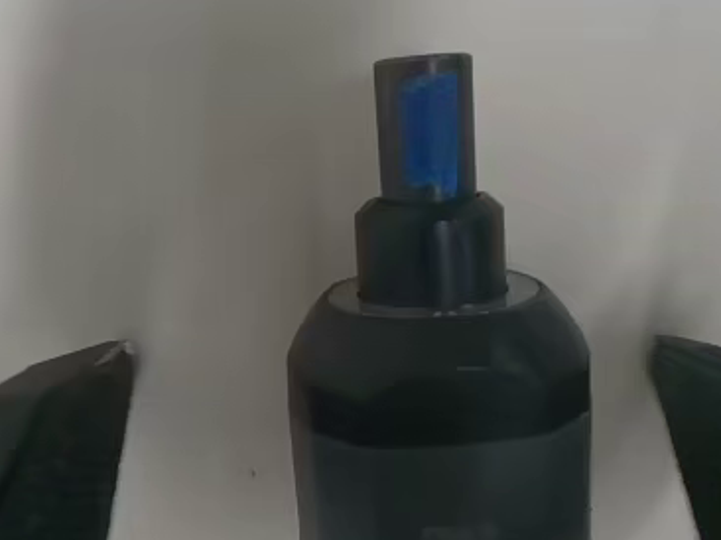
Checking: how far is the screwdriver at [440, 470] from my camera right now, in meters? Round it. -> 0.08 m
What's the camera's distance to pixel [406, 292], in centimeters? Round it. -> 8 cm
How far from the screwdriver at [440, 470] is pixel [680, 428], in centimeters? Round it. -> 3 cm
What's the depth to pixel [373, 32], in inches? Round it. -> 4 in
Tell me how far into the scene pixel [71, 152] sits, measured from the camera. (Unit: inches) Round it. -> 4 in
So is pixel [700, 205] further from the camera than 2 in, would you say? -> yes
